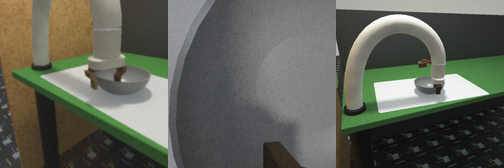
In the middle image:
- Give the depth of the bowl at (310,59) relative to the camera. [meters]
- The camera is 0.172 m from the bowl at (310,59).
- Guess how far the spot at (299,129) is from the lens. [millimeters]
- The spot at (299,129) sits about 182 mm away.
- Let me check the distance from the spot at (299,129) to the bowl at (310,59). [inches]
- I'd say 1.9 in.
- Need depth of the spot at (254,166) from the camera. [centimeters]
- I'd say 16.7 cm.
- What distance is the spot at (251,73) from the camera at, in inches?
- 6.5 in, roughly.
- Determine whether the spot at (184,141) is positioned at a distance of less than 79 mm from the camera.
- No
